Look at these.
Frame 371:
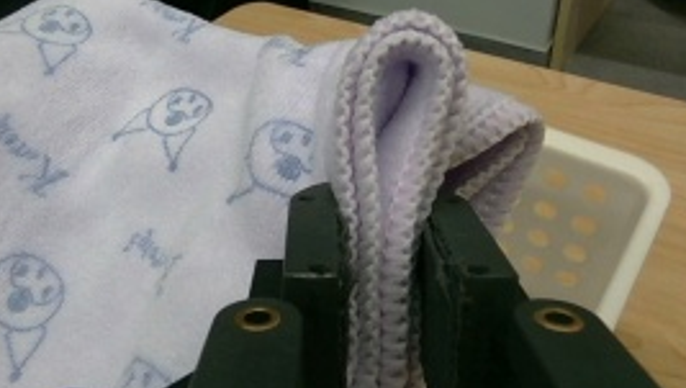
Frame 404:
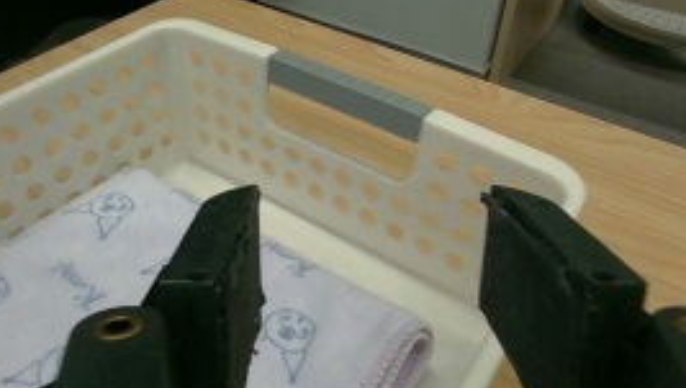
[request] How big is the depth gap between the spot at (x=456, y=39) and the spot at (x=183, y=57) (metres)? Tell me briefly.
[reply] Around 1.112 metres, I think.
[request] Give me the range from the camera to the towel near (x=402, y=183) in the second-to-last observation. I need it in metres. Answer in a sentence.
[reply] It's roughly 0.093 metres from the lens.
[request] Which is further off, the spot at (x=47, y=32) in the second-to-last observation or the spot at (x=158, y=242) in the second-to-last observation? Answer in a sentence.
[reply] The spot at (x=47, y=32) in the second-to-last observation is further.
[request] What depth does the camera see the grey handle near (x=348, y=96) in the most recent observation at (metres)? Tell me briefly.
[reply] Estimated at 0.233 metres.
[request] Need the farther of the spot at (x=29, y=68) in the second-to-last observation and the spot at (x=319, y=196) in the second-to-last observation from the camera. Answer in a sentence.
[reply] The spot at (x=29, y=68) in the second-to-last observation is the more distant one.
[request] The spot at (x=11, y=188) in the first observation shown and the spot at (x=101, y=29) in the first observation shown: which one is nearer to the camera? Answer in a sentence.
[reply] I'd say the spot at (x=11, y=188) in the first observation shown.
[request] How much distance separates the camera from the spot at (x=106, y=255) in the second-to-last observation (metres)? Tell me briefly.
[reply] Somewhere near 0.118 metres.
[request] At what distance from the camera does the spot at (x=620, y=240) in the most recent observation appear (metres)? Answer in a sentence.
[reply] The spot at (x=620, y=240) in the most recent observation sits about 0.288 metres away.
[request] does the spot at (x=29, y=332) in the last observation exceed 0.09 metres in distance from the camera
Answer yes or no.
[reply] yes
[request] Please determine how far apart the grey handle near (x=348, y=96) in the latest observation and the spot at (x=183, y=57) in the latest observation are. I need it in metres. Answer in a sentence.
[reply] That's roughly 0.095 metres.
